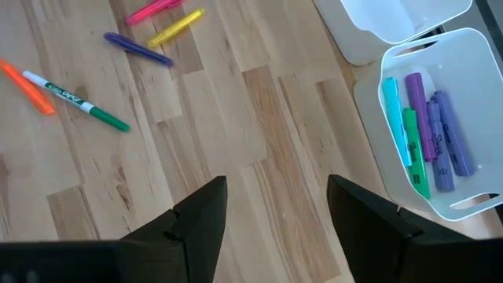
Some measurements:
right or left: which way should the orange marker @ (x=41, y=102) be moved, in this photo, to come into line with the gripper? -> right
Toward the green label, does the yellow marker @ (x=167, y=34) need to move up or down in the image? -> down
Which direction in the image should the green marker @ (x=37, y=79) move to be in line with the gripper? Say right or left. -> right
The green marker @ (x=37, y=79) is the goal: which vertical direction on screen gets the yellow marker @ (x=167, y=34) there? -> down
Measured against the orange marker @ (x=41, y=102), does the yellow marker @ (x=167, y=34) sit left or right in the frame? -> right
